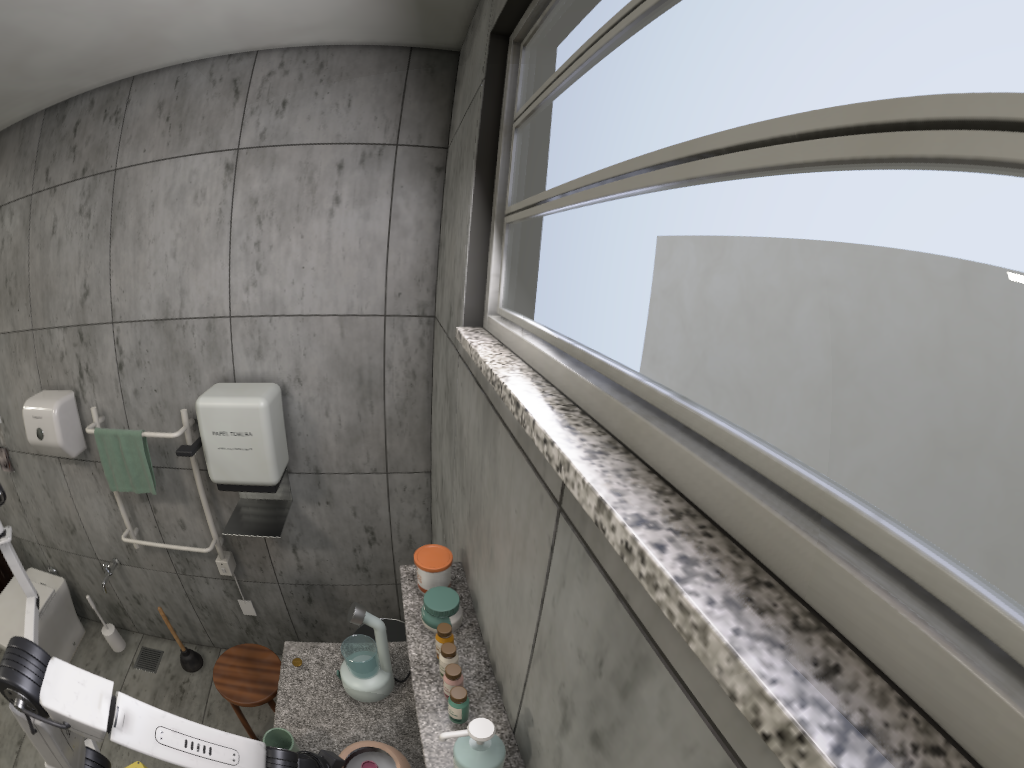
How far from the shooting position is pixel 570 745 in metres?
0.258

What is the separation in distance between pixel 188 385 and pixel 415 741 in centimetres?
128.3

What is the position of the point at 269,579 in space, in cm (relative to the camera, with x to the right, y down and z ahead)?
(-103.2, 83.2, 138.2)

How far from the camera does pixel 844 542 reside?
0.129m

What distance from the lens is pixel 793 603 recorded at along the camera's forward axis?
13.2cm

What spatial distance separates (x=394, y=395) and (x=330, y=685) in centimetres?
91.8

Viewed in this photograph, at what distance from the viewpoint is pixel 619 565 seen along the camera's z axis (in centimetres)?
21.9

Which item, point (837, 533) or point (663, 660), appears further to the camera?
point (663, 660)

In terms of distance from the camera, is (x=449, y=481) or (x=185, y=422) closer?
(x=449, y=481)

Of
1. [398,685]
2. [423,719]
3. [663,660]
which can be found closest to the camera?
[663,660]

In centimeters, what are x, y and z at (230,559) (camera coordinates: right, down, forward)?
(-114.0, 71.1, 126.8)

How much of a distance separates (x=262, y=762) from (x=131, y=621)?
2.139 metres

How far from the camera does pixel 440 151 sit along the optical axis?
1.116 m

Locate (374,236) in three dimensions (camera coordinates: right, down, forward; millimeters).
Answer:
(-422, -453, 1146)

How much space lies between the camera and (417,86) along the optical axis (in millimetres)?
1025

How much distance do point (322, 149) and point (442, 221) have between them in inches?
18.03

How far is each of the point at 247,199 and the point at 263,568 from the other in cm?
141.1

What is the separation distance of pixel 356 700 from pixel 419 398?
95.2 centimetres

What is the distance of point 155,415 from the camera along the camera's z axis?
1075mm

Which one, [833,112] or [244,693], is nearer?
[833,112]

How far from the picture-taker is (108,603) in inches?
45.83

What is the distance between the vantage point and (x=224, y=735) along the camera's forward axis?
10.61 inches

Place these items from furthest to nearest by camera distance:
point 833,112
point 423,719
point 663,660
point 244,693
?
point 244,693 > point 423,719 > point 663,660 > point 833,112
